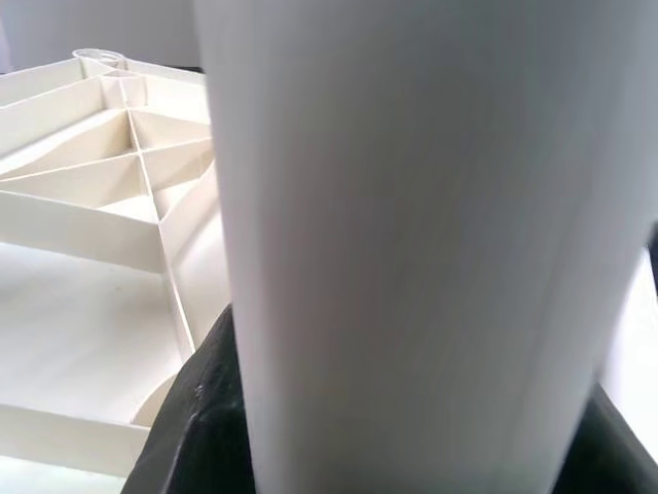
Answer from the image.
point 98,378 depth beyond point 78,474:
3.4 centimetres
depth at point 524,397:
5.6 centimetres
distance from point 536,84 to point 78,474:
20.0 centimetres
